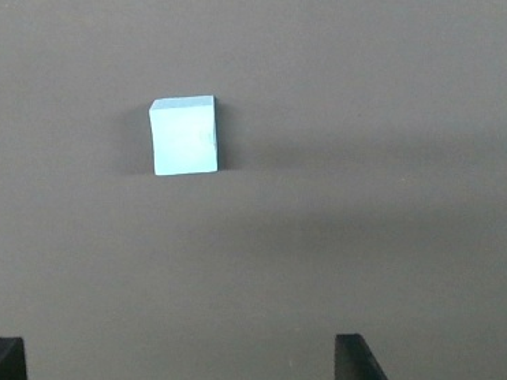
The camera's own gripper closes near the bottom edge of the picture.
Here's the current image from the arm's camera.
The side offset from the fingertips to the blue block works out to 0.021 metres to the left.
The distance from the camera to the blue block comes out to 0.478 metres.
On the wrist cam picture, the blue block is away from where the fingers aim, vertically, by 0.077 metres up.
